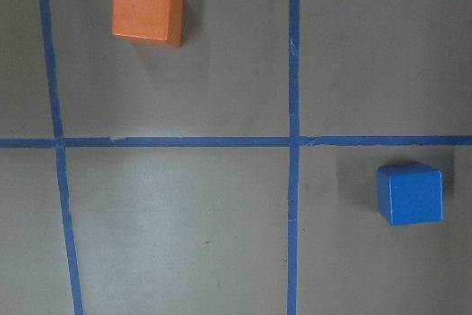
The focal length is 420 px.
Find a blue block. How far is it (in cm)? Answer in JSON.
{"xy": [410, 188], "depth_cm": 38.6}
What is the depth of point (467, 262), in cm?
45.7
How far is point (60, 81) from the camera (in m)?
0.418
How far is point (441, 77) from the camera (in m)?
0.408
